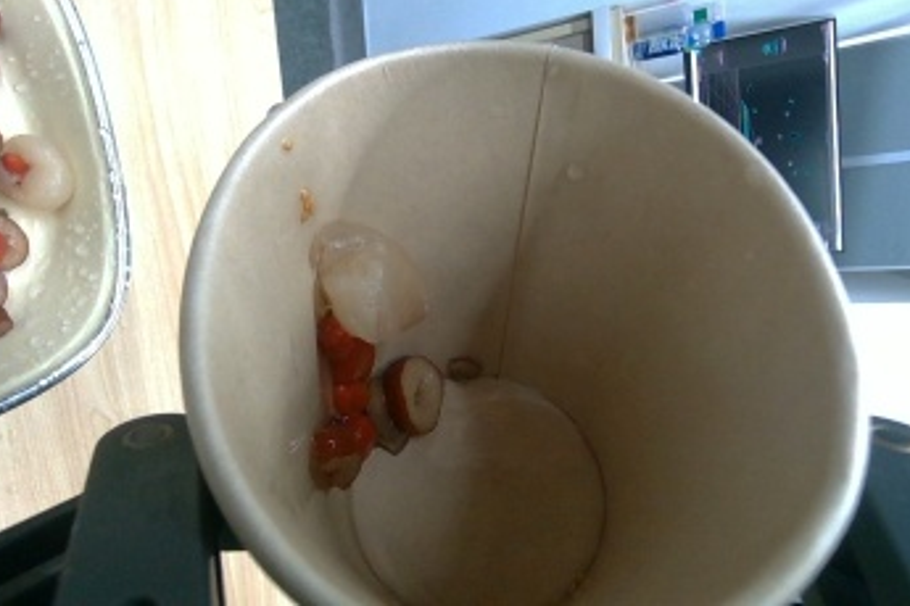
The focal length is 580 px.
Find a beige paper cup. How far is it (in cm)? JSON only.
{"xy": [605, 230], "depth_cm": 10.2}
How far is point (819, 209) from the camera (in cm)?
145.4
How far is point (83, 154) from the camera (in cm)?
17.7
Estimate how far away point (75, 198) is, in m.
0.179
